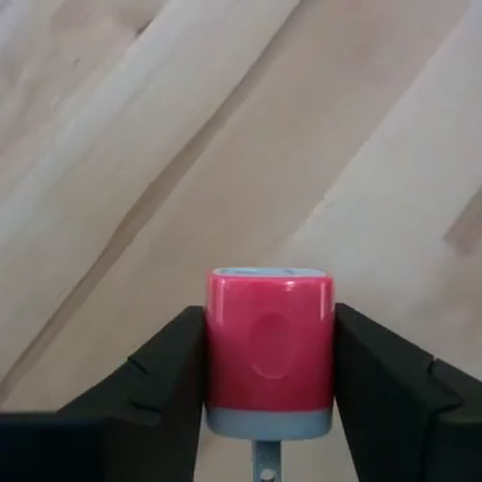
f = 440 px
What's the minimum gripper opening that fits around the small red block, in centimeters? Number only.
2.5
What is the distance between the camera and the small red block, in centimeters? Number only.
8.7
